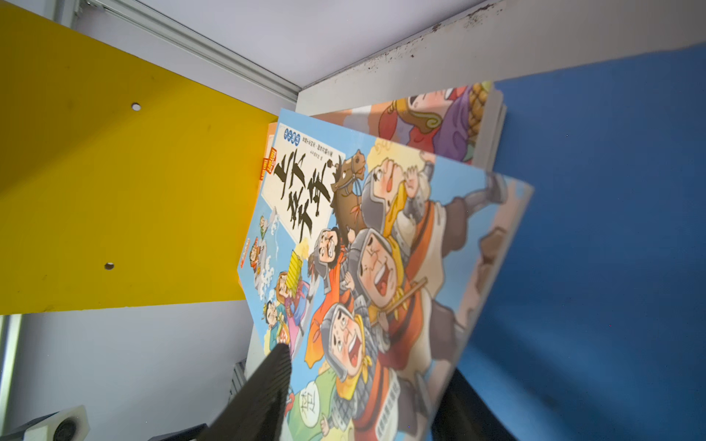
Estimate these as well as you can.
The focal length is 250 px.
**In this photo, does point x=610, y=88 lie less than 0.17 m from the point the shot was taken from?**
yep

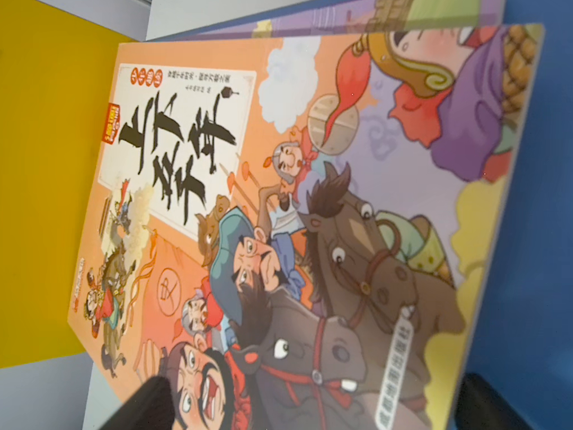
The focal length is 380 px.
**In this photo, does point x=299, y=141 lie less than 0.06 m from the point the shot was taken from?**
nope

